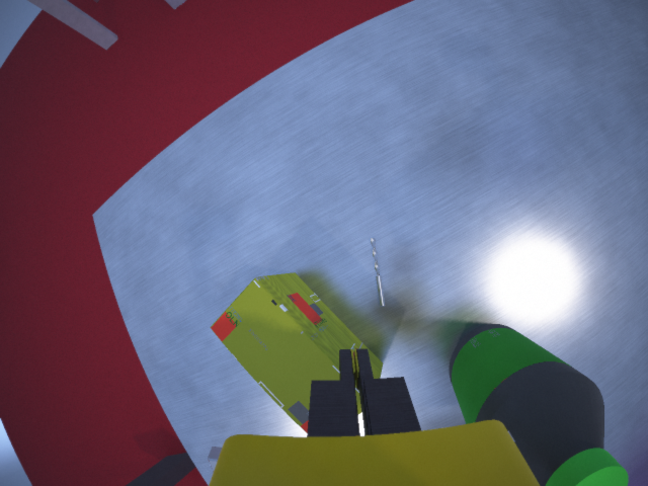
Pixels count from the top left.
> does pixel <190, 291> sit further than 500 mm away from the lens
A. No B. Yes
A
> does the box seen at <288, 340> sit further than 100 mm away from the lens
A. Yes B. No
A
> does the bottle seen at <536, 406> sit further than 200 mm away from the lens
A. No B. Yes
A
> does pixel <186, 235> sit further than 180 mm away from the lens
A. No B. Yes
B
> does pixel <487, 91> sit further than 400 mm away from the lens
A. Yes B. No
B
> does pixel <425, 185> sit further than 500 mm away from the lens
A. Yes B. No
B
